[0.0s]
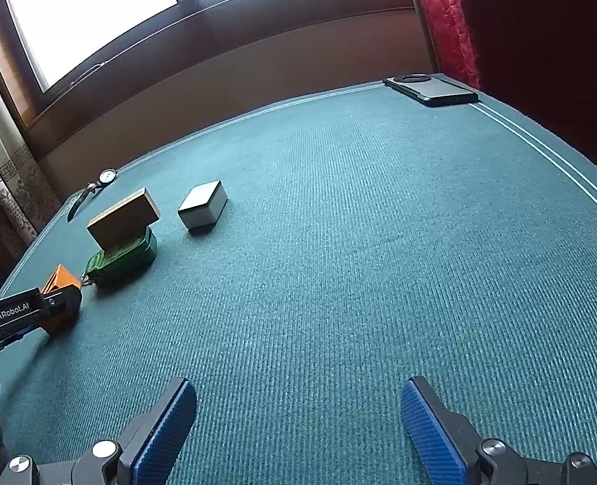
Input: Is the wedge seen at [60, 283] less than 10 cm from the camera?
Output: No
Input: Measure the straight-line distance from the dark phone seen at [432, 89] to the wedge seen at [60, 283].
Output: 47.0 cm
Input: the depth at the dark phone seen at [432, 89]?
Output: 38.1 cm
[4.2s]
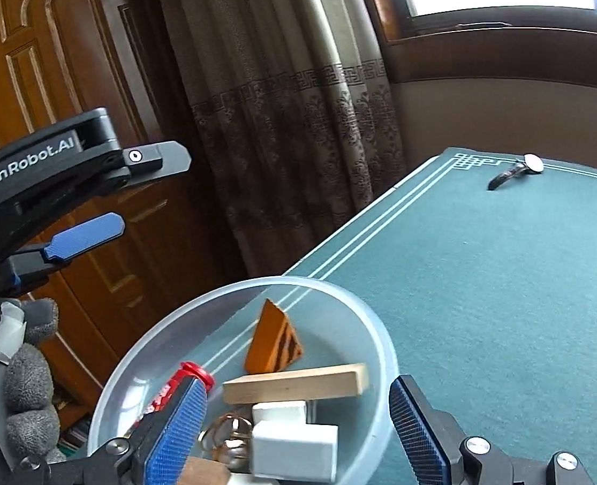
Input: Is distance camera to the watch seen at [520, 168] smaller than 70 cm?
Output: Yes
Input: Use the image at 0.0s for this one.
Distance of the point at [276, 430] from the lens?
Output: 11.8 cm
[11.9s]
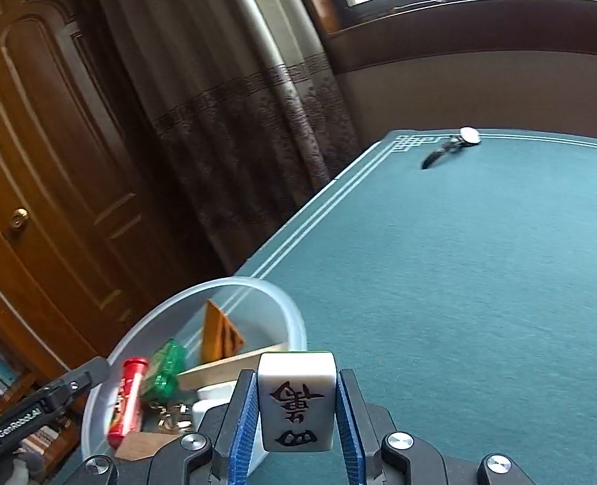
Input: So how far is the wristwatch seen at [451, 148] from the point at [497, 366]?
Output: 33.7 cm
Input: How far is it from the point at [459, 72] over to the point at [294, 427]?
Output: 73.0 cm
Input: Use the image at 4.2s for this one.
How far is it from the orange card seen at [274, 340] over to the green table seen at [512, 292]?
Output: 18.9 cm
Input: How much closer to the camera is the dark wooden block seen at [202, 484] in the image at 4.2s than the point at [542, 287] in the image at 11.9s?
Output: 6.3 cm
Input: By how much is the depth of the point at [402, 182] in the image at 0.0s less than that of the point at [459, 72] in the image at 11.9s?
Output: 34.5 cm
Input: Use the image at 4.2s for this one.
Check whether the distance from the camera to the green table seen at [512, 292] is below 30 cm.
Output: Yes
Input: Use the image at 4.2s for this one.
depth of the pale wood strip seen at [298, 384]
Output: 17.3 cm
